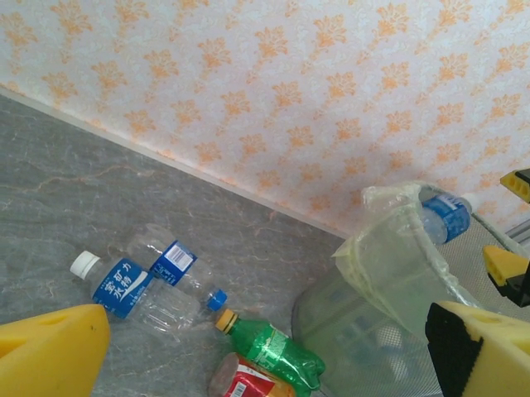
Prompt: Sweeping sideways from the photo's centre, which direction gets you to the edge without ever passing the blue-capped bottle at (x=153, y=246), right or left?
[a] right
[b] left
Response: [a]

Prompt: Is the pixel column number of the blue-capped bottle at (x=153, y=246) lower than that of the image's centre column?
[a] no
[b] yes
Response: [b]

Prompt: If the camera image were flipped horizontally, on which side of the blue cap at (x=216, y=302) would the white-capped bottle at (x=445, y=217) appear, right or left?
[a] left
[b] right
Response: [a]

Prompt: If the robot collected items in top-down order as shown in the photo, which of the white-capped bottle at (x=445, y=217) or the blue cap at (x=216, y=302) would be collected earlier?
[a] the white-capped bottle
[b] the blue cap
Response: [a]

